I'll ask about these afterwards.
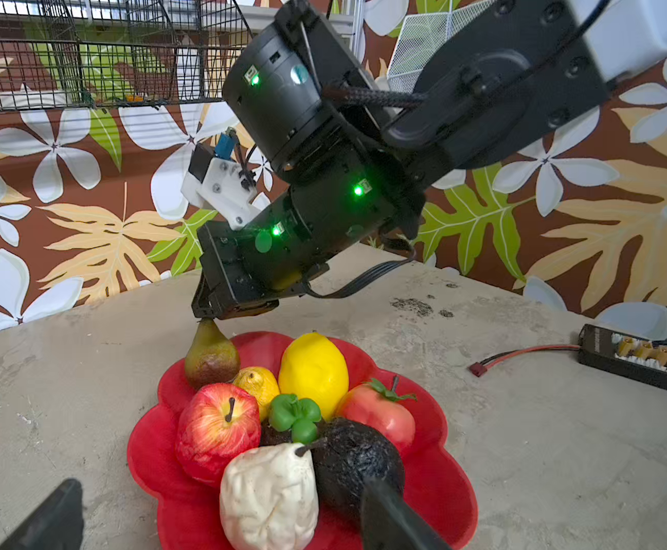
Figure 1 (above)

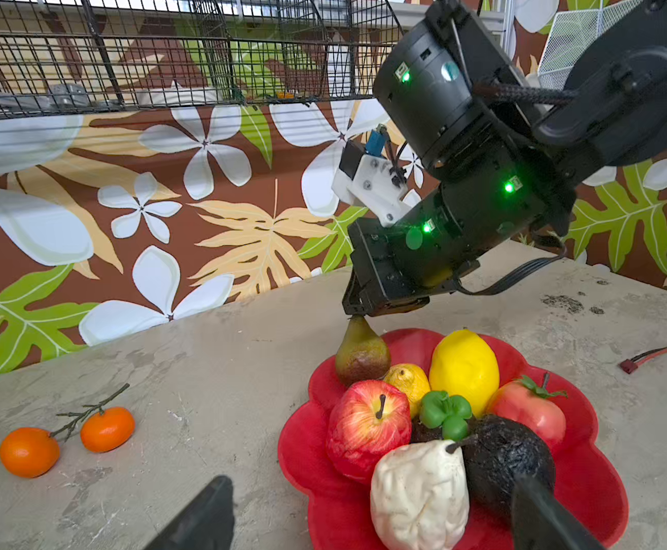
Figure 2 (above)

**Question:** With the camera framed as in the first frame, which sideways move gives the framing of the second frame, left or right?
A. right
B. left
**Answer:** B. left

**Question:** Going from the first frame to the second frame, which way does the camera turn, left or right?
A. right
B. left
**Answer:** B. left

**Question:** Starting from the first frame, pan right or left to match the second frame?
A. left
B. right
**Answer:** A. left

